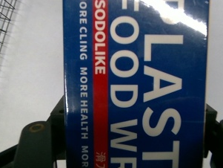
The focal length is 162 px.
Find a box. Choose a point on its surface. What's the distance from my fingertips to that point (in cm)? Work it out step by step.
Where the fingertips would meet: at (124, 94), depth: about 11.2 cm
Box: at (133, 70), depth: about 5.3 cm
Ahead = object depth - fingertip depth = 5.3 - 11.2 = -5.9 cm
Right of the fingertips: about -0.2 cm
Down from the fingertips: about -1.1 cm
Straight-line distance = sqrt(ahead^2 + right^2 + down^2) = sqrt((-5.9)^2 + (-0.2)^2 + (-1.1)^2) = 6.0 cm
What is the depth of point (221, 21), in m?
0.171
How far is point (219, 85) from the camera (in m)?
0.172
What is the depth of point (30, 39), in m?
0.179
